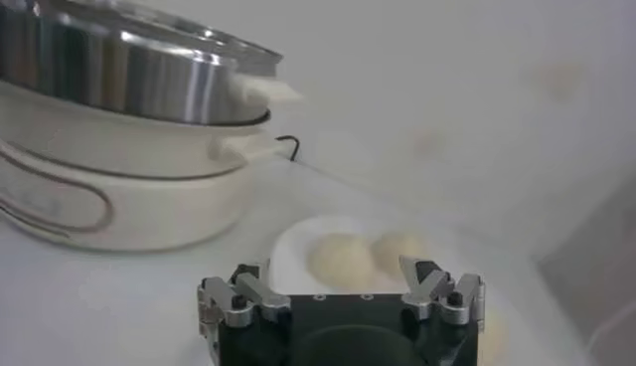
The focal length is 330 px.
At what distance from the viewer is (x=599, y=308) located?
1.830 ft

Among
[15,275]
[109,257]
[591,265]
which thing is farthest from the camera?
[591,265]

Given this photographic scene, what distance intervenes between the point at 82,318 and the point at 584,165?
0.676m

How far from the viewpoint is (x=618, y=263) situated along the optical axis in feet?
1.748

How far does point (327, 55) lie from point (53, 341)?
1.941 ft

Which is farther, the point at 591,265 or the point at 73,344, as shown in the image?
the point at 591,265

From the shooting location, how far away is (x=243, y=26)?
709 millimetres

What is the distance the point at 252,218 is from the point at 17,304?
0.787 feet

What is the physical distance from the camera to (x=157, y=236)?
291 mm

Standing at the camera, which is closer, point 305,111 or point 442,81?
point 442,81

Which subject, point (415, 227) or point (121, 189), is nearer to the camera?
point (121, 189)

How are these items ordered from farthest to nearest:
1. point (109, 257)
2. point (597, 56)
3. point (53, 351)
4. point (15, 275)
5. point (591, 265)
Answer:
point (591, 265), point (597, 56), point (109, 257), point (15, 275), point (53, 351)

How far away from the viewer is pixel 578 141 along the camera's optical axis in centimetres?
51.6

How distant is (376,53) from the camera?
605 mm

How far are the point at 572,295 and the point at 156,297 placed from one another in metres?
0.660

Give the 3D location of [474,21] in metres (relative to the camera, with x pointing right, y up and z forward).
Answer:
(0.252, 0.274, 0.532)

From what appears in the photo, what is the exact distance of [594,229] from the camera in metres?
0.535

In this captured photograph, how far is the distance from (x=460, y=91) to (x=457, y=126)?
0.061 metres

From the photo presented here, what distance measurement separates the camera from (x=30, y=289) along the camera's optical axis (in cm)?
23.4

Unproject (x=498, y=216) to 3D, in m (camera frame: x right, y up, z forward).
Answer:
(0.321, -0.049, 0.587)

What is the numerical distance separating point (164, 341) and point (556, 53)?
0.636 metres

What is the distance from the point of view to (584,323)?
572mm

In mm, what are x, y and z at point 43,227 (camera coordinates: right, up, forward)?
(-226, -31, 264)
